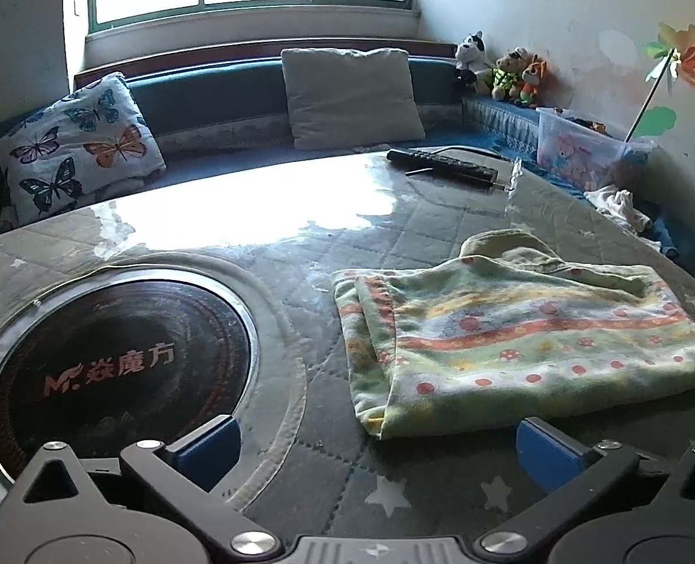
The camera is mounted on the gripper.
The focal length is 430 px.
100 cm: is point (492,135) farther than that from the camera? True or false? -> true
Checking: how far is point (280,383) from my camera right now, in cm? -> ~28.3 cm
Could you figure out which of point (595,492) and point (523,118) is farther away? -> point (523,118)
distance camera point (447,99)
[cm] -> ~207.3 cm
